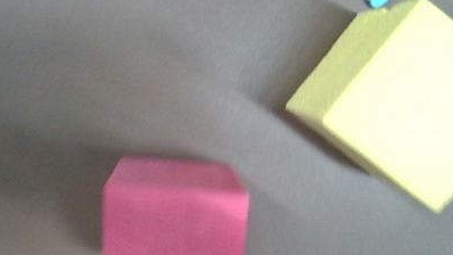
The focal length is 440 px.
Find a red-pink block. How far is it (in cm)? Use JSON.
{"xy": [175, 214], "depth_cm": 18.4}
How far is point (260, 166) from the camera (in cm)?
23.7
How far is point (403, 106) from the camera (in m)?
0.171
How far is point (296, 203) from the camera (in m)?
0.240
